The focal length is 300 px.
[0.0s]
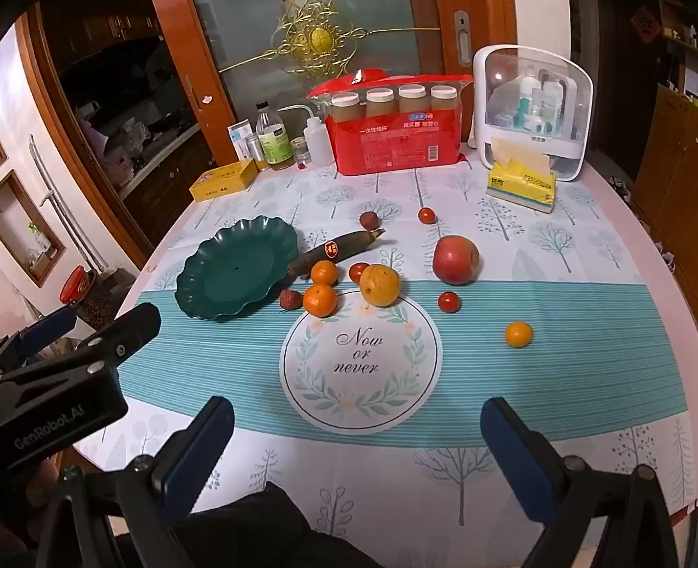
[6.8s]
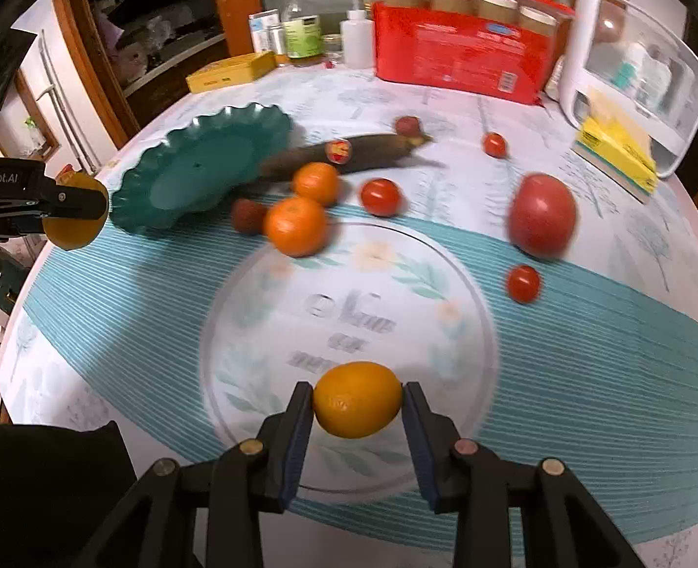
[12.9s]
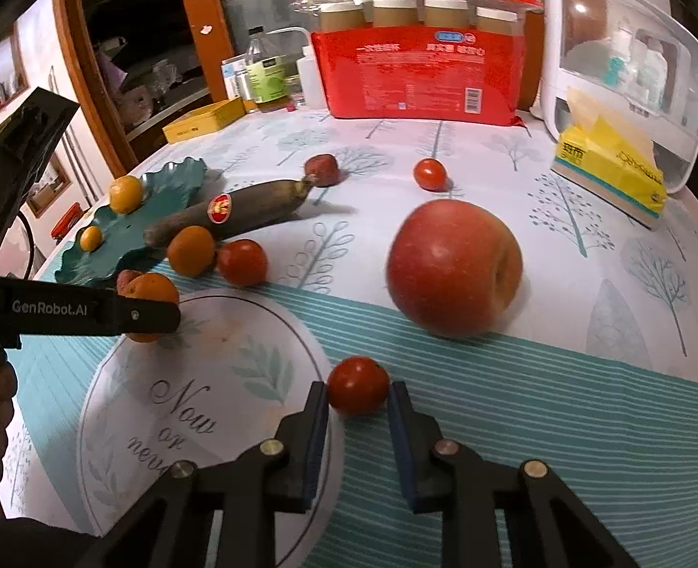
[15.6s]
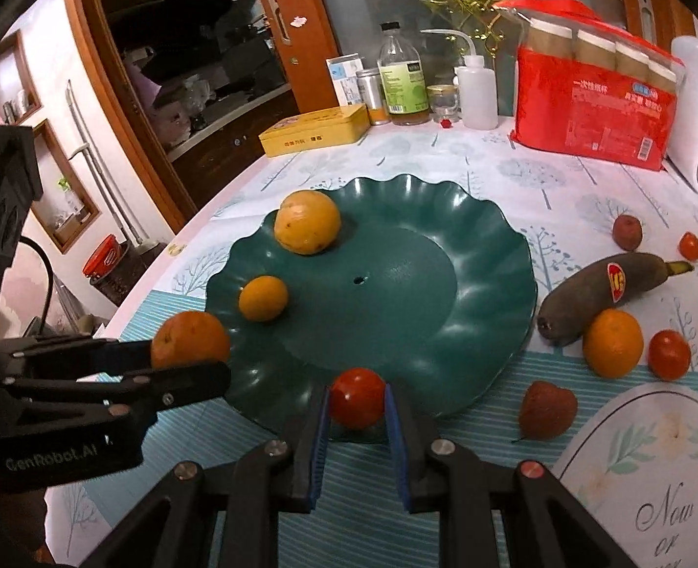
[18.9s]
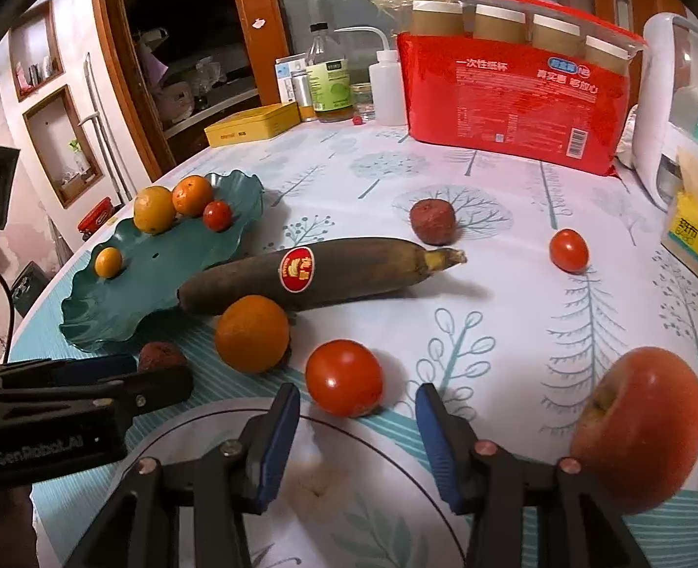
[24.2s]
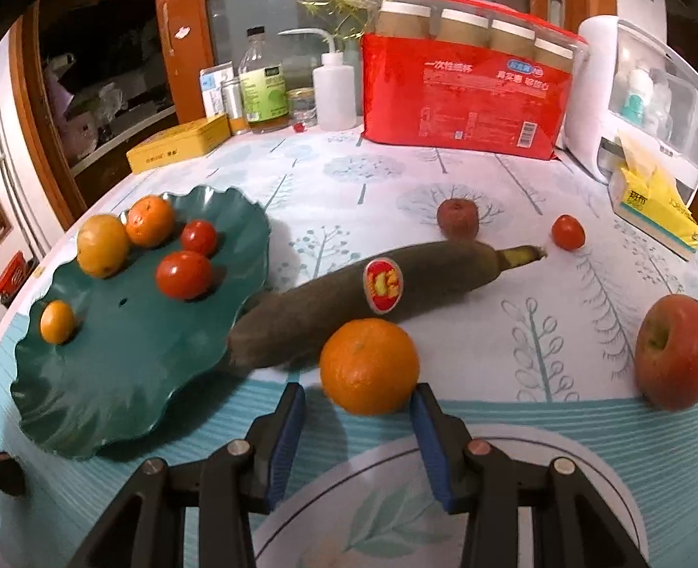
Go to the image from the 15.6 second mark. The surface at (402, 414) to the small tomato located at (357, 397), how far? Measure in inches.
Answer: 1.1
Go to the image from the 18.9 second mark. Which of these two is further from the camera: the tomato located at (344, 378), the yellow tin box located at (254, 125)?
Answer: yellow tin box
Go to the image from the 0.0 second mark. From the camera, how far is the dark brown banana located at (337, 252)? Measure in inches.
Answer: 17.9
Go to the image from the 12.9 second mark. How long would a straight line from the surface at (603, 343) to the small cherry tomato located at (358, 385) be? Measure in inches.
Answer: 5.9
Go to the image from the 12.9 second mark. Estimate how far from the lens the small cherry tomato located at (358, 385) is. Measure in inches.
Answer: 4.6
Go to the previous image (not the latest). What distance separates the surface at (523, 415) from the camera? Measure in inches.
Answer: 4.3
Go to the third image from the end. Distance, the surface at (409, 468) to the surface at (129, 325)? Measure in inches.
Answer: 13.4
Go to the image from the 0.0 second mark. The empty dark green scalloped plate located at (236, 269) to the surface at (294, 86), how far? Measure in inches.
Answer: 21.9
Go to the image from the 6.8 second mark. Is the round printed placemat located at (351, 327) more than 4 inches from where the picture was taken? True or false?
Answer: true
